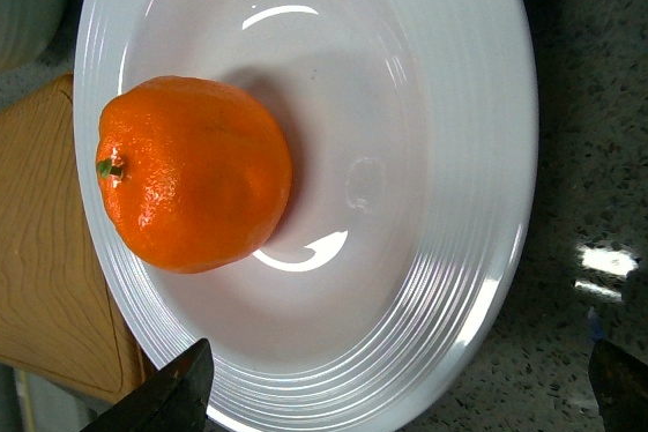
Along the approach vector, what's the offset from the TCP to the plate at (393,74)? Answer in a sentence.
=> In the pointing direction, the distance still to close between the jaws and the plate at (393,74) is 83 millimeters.
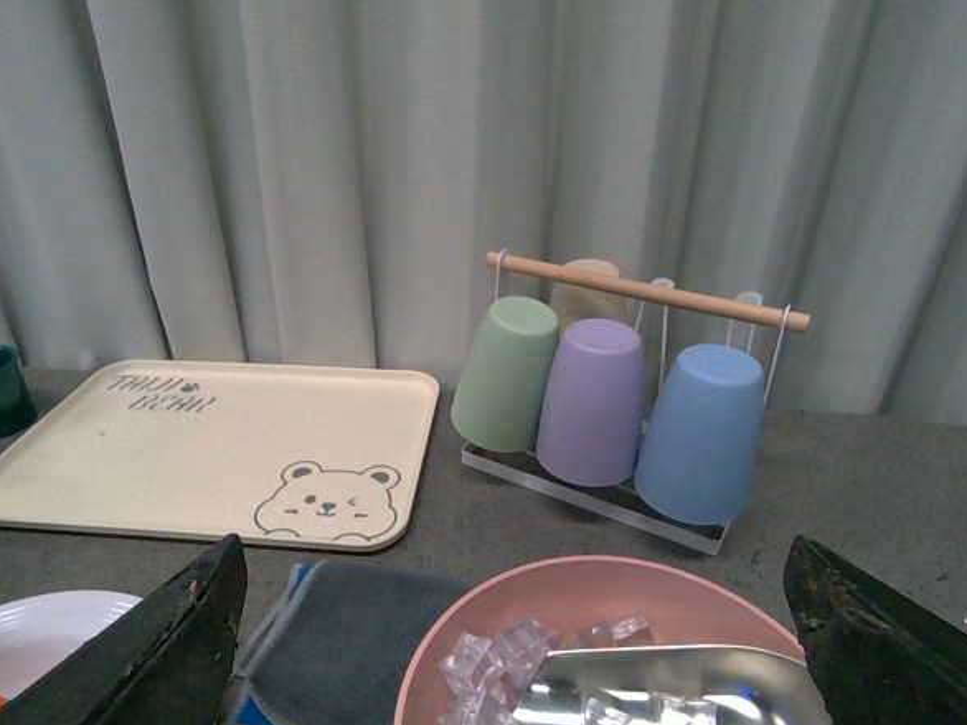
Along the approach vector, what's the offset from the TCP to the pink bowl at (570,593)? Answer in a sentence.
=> In the pointing direction, the distance still to close between the jaws and the pink bowl at (570,593) is 184 millimeters.
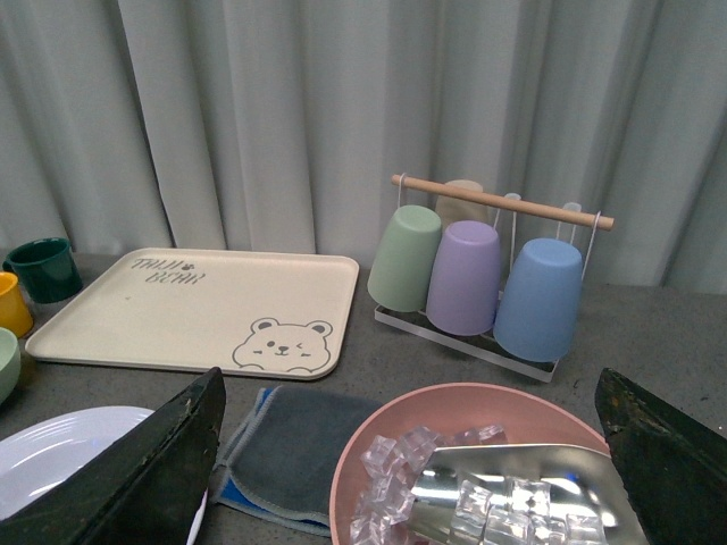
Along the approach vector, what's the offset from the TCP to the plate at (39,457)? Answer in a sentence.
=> In the pointing direction, the distance still to close between the jaws and the plate at (39,457) is 186 millimeters.
